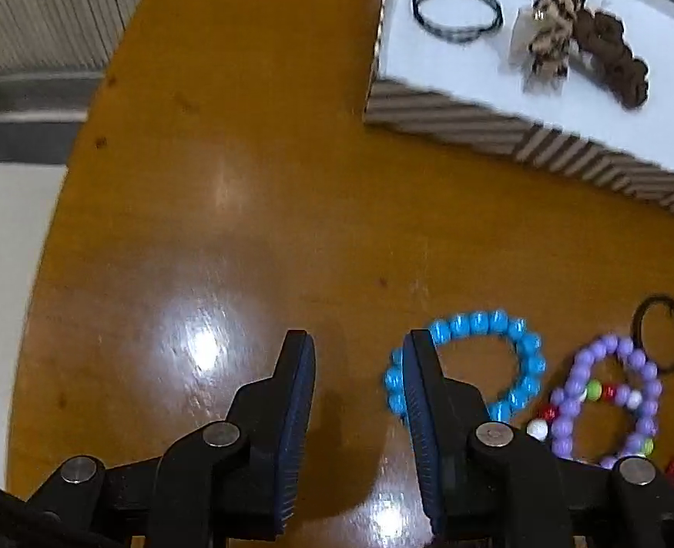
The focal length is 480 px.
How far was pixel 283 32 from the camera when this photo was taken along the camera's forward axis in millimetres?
247

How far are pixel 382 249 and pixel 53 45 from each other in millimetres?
1111

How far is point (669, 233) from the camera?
0.761ft

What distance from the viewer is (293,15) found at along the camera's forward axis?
25.2cm

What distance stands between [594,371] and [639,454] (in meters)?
0.049

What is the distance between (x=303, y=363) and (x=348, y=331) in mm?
89

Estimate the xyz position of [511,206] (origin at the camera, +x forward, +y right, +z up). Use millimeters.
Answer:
(225, 88, 33)

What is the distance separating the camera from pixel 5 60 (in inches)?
36.09

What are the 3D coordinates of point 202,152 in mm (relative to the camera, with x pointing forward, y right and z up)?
(216, -65, 57)

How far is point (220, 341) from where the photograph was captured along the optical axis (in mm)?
190

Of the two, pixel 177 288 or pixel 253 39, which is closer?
pixel 177 288

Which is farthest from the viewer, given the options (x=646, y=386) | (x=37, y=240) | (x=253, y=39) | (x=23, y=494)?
(x=37, y=240)

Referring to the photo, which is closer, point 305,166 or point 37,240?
point 305,166

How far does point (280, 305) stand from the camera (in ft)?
0.649

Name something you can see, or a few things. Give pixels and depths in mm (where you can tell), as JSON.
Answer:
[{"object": "leopard-print bow", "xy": [552, 14], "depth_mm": 202}, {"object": "dark brown scrunchie", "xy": [618, 58], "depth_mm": 233}, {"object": "blue bead bracelet", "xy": [507, 334]}, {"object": "black band", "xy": [458, 14]}, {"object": "bench", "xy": [222, 246], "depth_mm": 203}]

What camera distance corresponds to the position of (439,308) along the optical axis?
0.204 metres

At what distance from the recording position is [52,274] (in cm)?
19.0

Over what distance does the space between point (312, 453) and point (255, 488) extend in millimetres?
112
